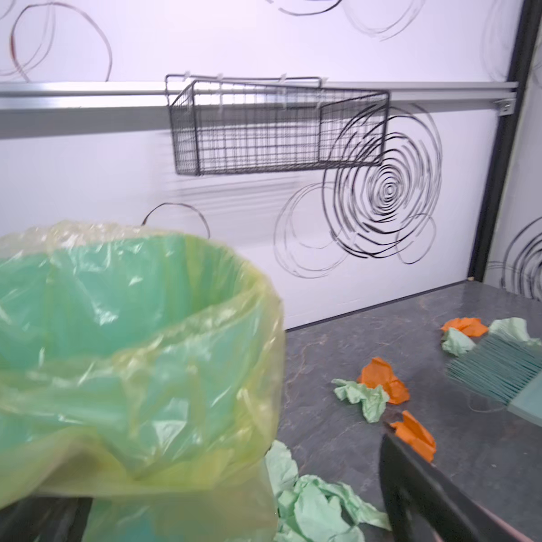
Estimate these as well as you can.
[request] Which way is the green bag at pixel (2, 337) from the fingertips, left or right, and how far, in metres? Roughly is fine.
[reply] 0.19 metres to the left
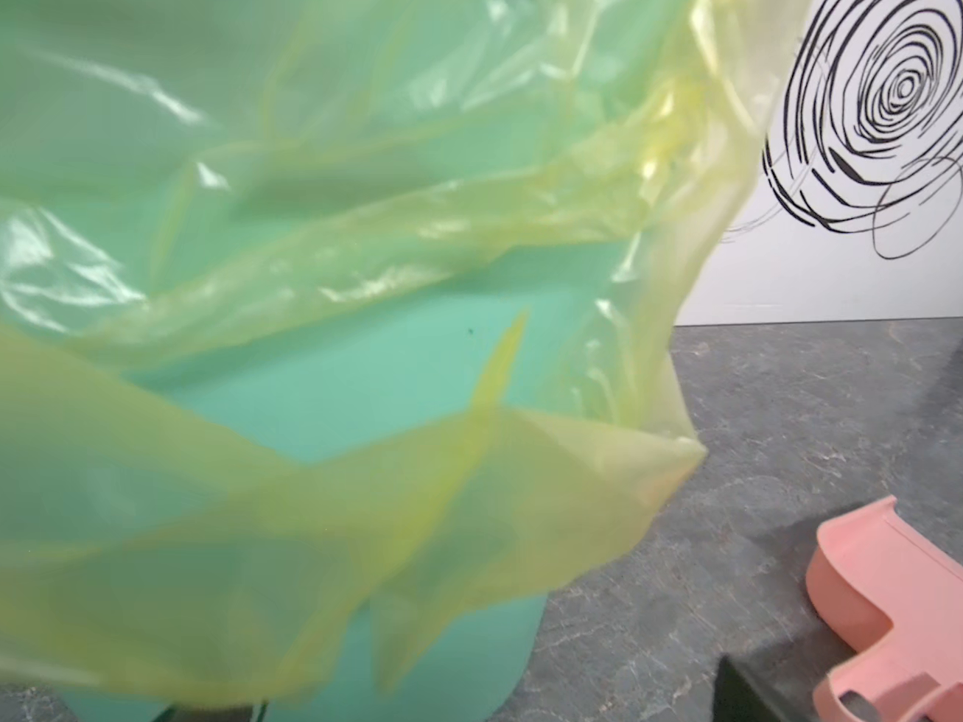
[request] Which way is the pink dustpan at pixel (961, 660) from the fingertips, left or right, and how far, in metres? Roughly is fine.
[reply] 0.25 metres to the right
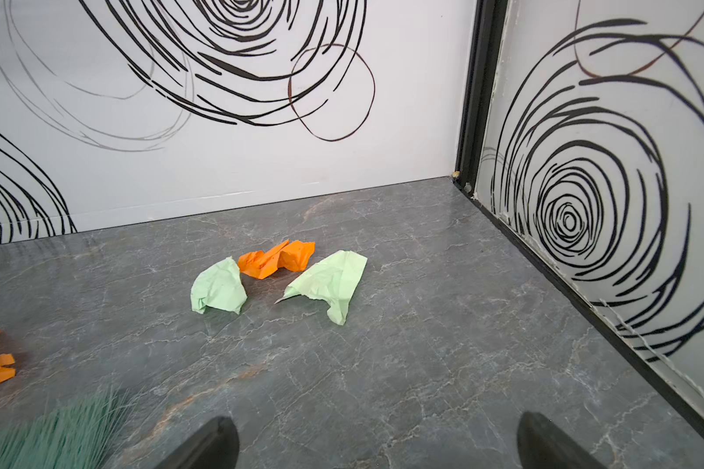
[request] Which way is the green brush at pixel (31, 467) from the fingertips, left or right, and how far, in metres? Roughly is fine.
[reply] 0.22 metres to the left
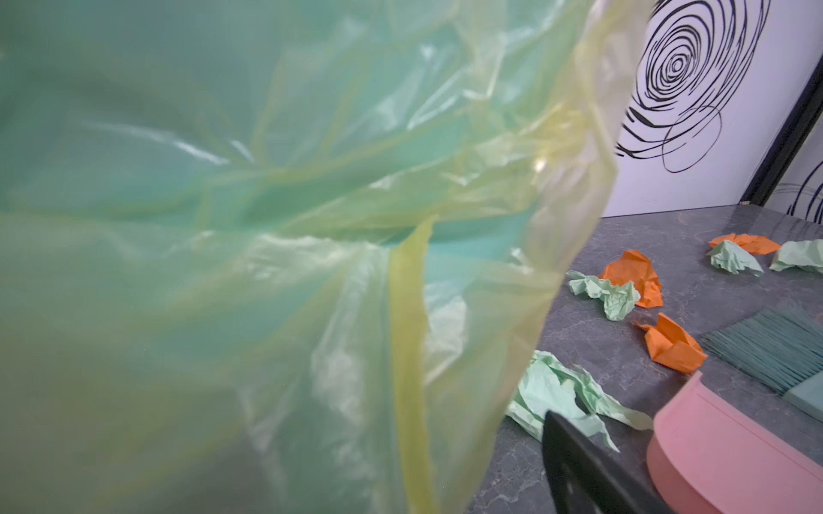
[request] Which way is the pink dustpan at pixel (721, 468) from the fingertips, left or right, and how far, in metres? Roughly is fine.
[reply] 0.22 metres to the right
